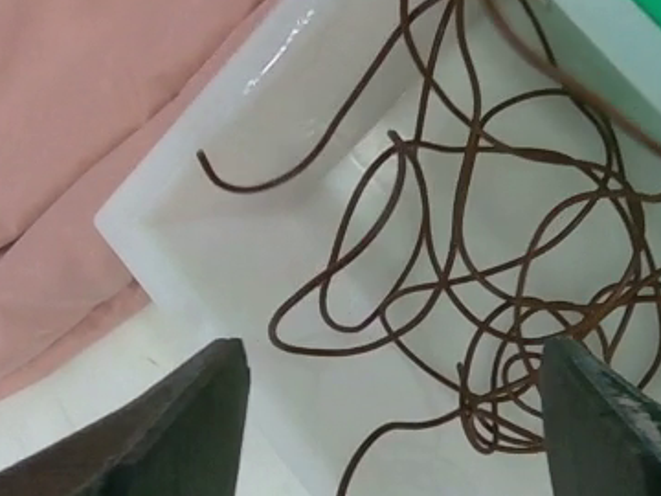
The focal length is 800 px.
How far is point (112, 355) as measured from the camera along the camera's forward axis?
0.29 metres

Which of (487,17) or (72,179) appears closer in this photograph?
(487,17)

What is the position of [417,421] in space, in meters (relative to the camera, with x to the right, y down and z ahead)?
(0.027, 0.053, 0.243)

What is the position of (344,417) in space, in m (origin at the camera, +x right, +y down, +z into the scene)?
(0.004, 0.041, 0.193)

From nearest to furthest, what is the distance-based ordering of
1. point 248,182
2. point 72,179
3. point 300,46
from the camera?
point 300,46 → point 248,182 → point 72,179

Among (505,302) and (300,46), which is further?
(505,302)

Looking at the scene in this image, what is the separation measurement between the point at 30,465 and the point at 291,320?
114 millimetres

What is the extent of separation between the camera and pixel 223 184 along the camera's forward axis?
0.613 ft

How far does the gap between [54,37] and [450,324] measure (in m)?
0.16

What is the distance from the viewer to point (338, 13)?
0.569ft

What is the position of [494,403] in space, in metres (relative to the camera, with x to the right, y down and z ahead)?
(0.049, 0.046, 0.229)

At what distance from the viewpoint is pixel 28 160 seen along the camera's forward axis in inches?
10.62

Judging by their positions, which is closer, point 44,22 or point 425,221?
point 425,221

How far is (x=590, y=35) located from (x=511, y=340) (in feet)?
0.33

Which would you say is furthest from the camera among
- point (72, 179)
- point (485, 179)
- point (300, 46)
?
point (72, 179)

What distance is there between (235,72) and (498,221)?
0.09 metres

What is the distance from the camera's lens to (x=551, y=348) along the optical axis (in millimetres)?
136

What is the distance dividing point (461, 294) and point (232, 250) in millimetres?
71

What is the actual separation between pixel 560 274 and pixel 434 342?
0.141ft

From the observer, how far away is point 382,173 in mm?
240

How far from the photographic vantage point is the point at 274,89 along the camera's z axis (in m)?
0.18

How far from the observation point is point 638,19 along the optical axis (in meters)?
0.14

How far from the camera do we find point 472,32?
8.54 inches
